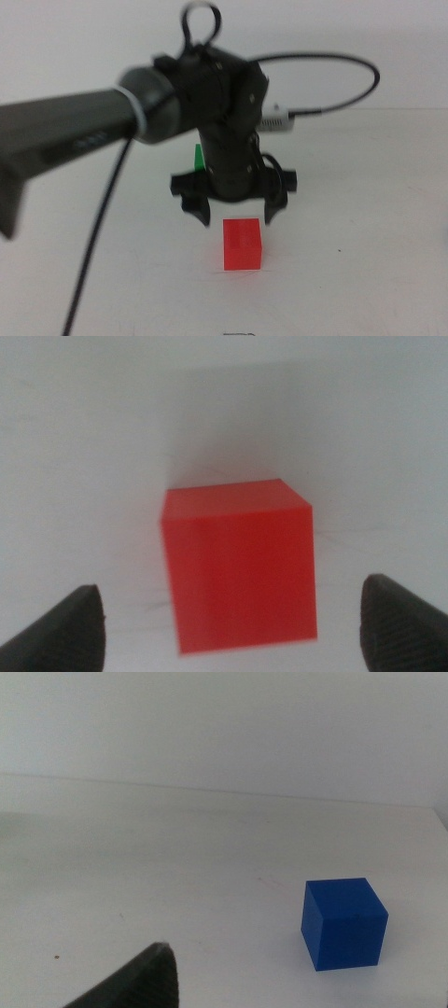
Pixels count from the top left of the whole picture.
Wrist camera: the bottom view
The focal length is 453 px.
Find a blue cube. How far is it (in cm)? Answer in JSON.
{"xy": [343, 922], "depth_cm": 32.7}
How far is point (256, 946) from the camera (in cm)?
36.8
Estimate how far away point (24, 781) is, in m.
0.592
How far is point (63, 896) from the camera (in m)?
0.396
